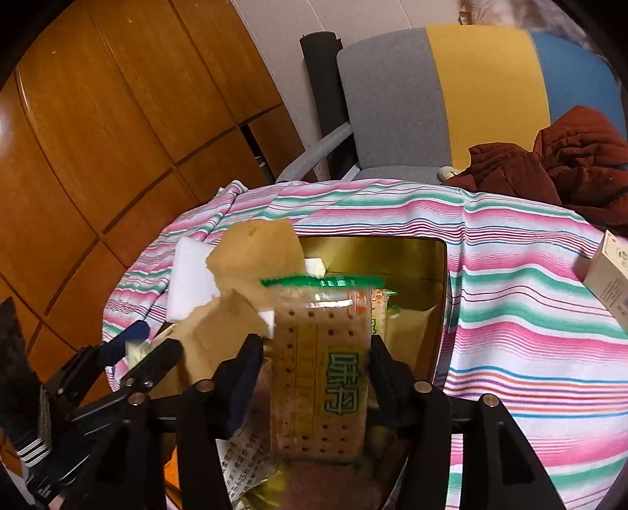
How far away does the gold tray at (392,255) sit from the point where this was shot? -> ~21 centimeters
How far away does pixel (360,235) sit from the point where this was shot? -> ~21 centimeters
How far away does the green-edged cracker packet at (322,377) sit from the point where this was shot? -> ~10 centimeters
How far away does pixel (105,280) sit from the point where this was shot? -> ~59 centimeters
